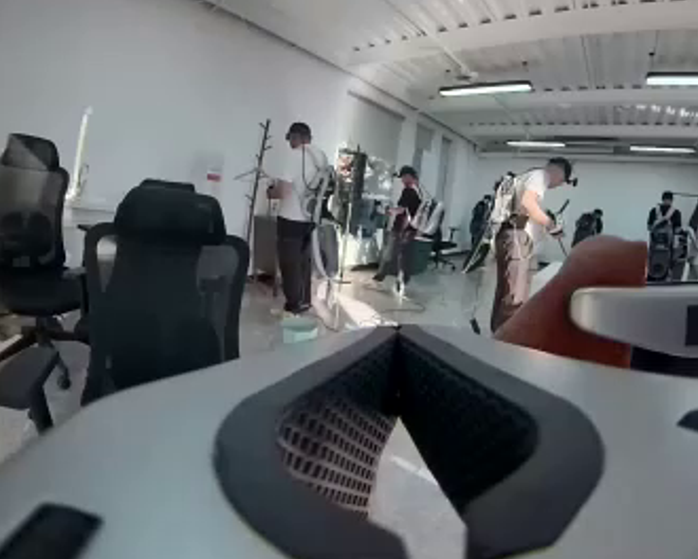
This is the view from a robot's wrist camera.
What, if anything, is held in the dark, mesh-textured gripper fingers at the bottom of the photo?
Nothing
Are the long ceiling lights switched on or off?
Switched on
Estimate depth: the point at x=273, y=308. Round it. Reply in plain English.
Depth: 3.1 meters.
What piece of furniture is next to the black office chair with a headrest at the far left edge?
Another black office chair with a headrest is next to it.
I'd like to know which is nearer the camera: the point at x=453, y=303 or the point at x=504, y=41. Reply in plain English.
I'd say the point at x=504, y=41.
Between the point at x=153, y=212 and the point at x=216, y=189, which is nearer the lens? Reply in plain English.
I'd say the point at x=153, y=212.
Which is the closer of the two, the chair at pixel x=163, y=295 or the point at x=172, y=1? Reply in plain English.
Should be the chair at pixel x=163, y=295.
